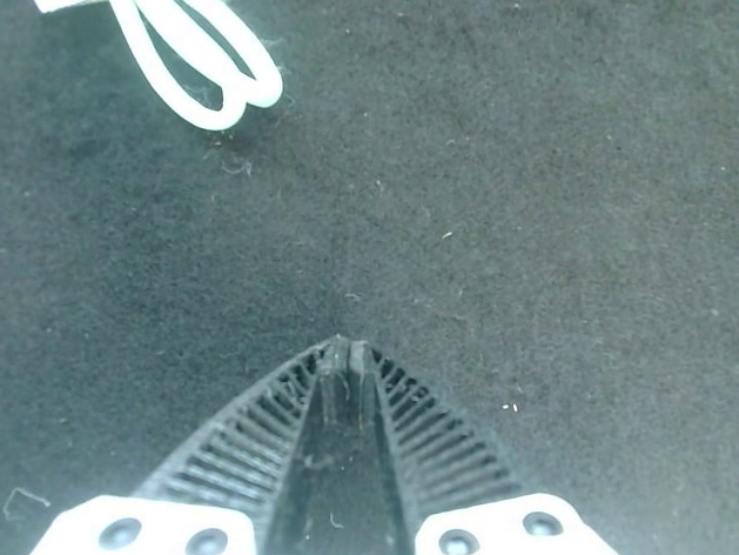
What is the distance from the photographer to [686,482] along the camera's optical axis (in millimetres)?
139

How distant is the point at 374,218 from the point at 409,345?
36mm

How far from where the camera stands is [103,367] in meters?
0.143

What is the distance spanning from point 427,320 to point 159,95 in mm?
98

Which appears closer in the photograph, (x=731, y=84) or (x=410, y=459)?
(x=410, y=459)

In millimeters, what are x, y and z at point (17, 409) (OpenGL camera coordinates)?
(-94, -35, -143)

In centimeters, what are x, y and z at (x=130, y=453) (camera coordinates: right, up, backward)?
(-6.2, -4.6, -14.1)

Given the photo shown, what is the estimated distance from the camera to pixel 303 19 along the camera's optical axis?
0.155 meters

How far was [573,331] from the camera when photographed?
144 millimetres

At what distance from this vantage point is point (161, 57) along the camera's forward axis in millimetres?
150

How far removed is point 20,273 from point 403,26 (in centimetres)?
12.8

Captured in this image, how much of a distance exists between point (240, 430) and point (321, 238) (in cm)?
6.1

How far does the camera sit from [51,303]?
0.146 meters

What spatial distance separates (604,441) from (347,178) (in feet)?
0.322

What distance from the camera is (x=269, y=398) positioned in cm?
11.1

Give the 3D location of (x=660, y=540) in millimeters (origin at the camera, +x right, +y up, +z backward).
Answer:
(75, -68, -139)

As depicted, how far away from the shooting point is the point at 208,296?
14.4 cm

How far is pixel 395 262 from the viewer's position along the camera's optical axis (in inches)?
5.76

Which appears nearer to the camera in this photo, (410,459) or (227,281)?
(410,459)
